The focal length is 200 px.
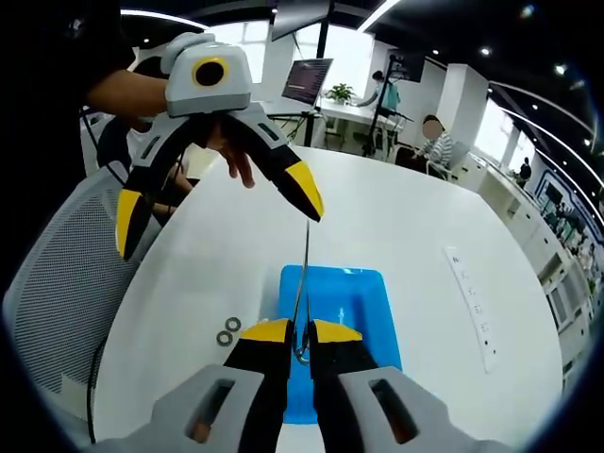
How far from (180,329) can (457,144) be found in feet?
8.381

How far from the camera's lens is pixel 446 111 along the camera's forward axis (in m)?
2.604

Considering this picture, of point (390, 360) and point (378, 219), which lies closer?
point (390, 360)

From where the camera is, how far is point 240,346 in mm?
72

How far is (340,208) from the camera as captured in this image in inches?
16.39

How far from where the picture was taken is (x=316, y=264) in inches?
11.65

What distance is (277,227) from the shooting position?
0.344 metres

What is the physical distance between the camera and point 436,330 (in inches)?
8.78

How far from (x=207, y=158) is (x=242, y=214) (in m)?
2.310

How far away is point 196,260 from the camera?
0.266 meters

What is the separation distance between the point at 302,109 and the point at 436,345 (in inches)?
32.46

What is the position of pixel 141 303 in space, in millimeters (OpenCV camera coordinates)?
(-223, 101, 192)

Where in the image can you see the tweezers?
[304, 274]

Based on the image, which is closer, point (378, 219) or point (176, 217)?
point (176, 217)

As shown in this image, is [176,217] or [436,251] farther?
[436,251]

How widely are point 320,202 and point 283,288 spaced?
106 mm

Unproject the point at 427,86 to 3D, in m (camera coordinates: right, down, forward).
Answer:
(2.590, -3.024, 2.749)

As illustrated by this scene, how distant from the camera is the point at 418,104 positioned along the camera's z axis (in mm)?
3059
